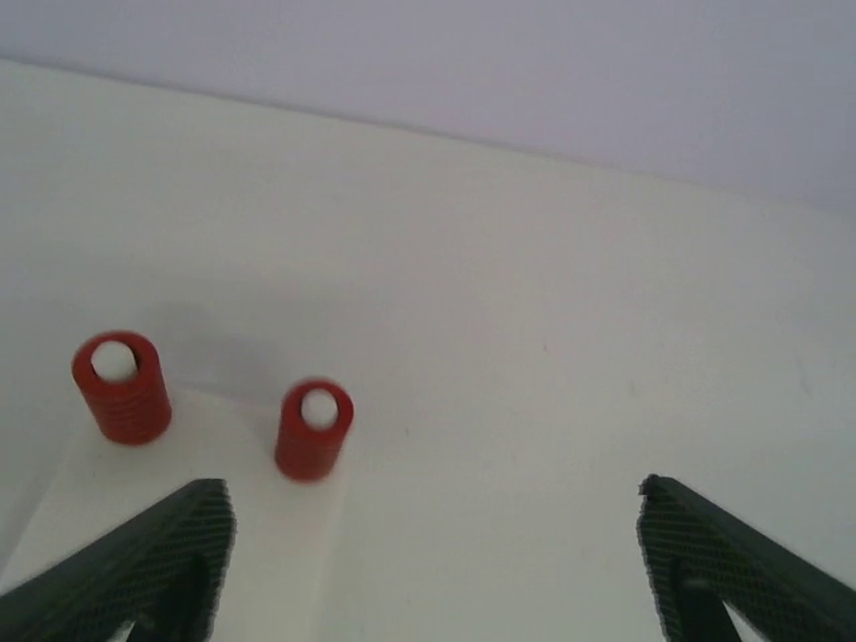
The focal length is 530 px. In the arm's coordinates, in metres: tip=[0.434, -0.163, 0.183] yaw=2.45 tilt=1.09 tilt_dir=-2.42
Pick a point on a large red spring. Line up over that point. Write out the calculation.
Large red spring: at (131, 408)
Spot straight below the gripper: (315, 622)
Error right in the image ~ -0.088 m
Error up in the image ~ 0.069 m
Image right, in the arm's axes = (cos(yaw), sin(yaw)) = (cos(2.45), sin(2.45)) = (-0.770, 0.638)
Image up, in the arm's axes = (-sin(yaw), cos(yaw)) = (-0.638, -0.770)
Move = error right * image right + error up * image up = -0.088 * (-0.770, 0.638) + 0.069 * (-0.638, -0.770) = (0.024, -0.109) m
Goal = tip + move = (0.434, -0.163) + (0.024, -0.109) = (0.458, -0.272) m
Distance to move = sqrt(0.024**2 + (-0.109)**2) = 0.112 m
Lined up already (within 0.02 m)? 0.112 >= 0.02, so no
